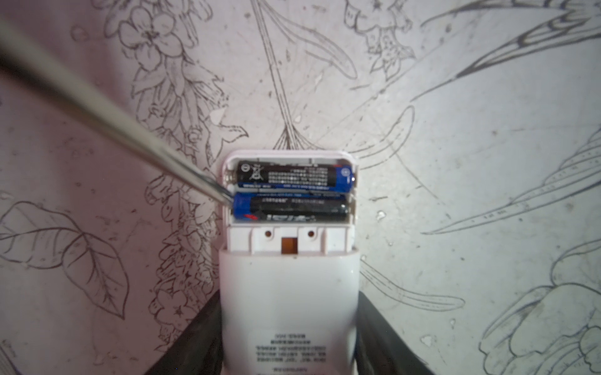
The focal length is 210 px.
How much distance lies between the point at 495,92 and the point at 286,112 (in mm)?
84

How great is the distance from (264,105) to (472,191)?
9.5cm

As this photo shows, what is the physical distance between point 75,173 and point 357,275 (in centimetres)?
12.0

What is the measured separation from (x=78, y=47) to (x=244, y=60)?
6.4 centimetres

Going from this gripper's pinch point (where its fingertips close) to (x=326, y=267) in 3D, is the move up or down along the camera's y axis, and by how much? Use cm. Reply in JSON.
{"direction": "up", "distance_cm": 2.3}

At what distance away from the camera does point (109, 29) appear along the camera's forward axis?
0.262 ft

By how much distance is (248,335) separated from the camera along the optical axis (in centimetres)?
7.7

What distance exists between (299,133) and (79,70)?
0.291 ft

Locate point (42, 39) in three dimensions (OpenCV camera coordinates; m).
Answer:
(-0.094, -0.051, 0.080)

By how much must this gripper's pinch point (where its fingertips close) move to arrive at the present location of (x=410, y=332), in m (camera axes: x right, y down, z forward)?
(0.059, 0.016, 0.007)

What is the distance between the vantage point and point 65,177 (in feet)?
0.287

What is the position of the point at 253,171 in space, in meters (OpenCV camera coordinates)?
(-0.013, -0.004, 0.076)

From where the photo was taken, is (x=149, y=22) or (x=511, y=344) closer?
(x=149, y=22)

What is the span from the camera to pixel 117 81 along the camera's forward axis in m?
0.083

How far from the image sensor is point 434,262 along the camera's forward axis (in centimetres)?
9.6

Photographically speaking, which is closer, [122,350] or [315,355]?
[315,355]

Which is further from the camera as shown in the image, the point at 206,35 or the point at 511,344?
the point at 511,344

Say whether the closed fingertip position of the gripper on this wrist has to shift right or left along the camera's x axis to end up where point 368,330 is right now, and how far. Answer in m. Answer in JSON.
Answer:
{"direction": "right", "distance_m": 0.029}

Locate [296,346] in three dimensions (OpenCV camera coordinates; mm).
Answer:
(3, 56, 78)

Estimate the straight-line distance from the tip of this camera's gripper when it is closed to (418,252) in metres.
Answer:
0.063

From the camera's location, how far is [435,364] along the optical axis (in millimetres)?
104

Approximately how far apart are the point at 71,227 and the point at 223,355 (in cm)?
8.2

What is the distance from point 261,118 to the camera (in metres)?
0.085

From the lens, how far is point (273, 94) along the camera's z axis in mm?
84

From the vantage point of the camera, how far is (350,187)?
7.8cm
